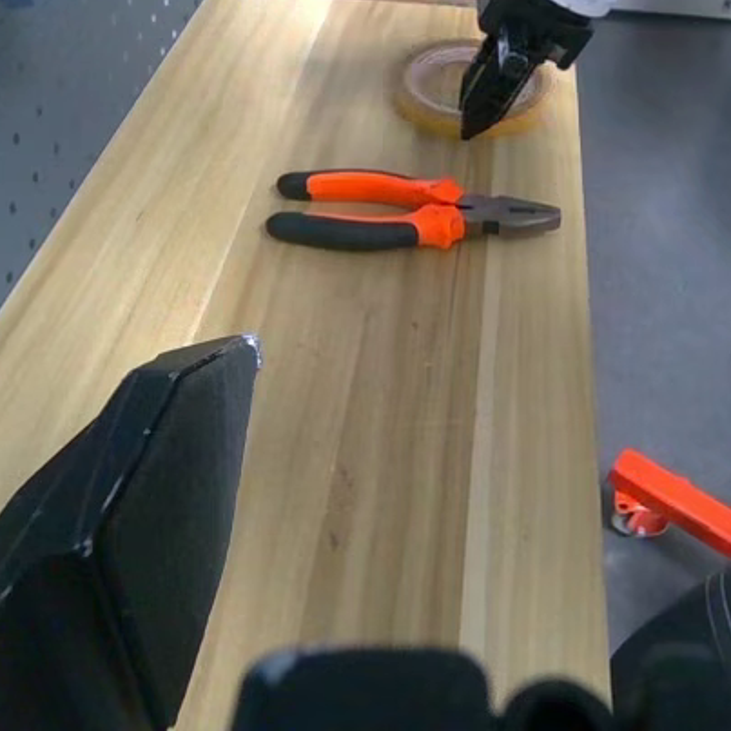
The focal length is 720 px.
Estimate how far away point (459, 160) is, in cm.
44.1
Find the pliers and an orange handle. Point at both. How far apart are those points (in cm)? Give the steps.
Pliers: at (447, 214), depth ≈ 38.2 cm
Orange handle: at (329, 185), depth ≈ 40.0 cm
Difference across the image ≈ 6.8 cm
Depth difference = 40.0 - 38.2 = 1.8 cm
Total distance = √(difference across the image² + depth difference²) = √(6.8² + 1.8²) = 7.0 cm
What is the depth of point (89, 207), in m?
0.395
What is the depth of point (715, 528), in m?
0.824
